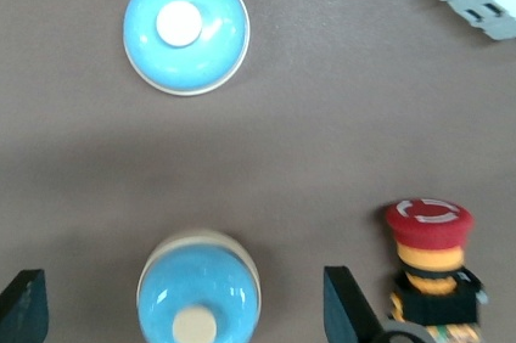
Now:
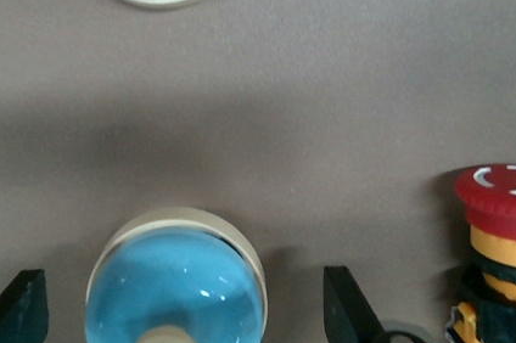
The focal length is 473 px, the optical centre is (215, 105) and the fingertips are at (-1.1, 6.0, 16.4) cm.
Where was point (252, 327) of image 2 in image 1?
[250, 309]
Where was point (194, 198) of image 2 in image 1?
[210, 223]
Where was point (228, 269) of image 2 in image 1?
[234, 270]
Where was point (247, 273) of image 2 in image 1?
[247, 274]
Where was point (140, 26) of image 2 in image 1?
[173, 106]
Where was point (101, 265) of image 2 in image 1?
[150, 266]
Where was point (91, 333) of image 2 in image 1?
[144, 312]
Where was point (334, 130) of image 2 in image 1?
[305, 177]
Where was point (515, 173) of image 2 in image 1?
[423, 205]
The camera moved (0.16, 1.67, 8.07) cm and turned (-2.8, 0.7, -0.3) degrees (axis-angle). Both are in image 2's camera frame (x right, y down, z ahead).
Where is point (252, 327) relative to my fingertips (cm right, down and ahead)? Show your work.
In image 1: (250, 309)
Lens distortion: small
With the camera's turn undone = (250, 309) rotated by (2.8, -0.7, 0.3) degrees = (243, 282)
Parallax in y = 282 - 327 = -45 px
Pixels from centre = 282 - 105 = 177 px
Depth = (focal length × move down - pixels from centre × move ahead) / parallax = (473 × 1.67 - 177 × 8.07) / (-45) = (789.91 - 1428.39) / (-45) = -638.48 / (-45) = 14.2 cm
Right of the camera = (x - centre x) × depth / focal length = (252 - 215) × 14.2 / 473 = 1.1 cm
Down from the camera = (y - centre y) × depth / focal length = (327 - 105) × 14.2 / 473 = 6.7 cm
Offset = (right, down, depth) - fingertips = (1.1, 6.7, 14.2) - (-1.1, 6.0, 16.4) = (2.2, 0.7, -2.2) cm
Would closing now pinch that exact spot? maybe
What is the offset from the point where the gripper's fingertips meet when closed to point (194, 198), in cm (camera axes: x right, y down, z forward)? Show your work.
In image 1: (210, 223)
Lens distortion: small
With the camera's turn undone = (210, 223) rotated by (2.8, -0.7, 0.3) degrees = (204, 199)
Parallax in x = 204 - 194 = 10 px
Pixels from centre = 204 - 215 = -11 px
Depth = (focal length × move right - pixels from centre × move ahead) / parallax = (473 × 0.16 - (-11) × 8.07) / 10 = (75.68 - (-88.77)) / 10 = 164.45 / 10 = 16.4 cm
Right of the camera = (x - centre x) × depth / focal length = (194 - 215) × 16.4 / 473 = -0.7 cm
Down from the camera = (y - centre y) × depth / focal length = (198 - 105) × 16.4 / 473 = 3.2 cm
Offset = (right, down, depth) - fingertips = (-0.7, 3.2, 16.4) - (-1.1, 6.0, 16.4) = (0.4, -2.8, 0.0) cm
Would closing now pinch that exact spot? no
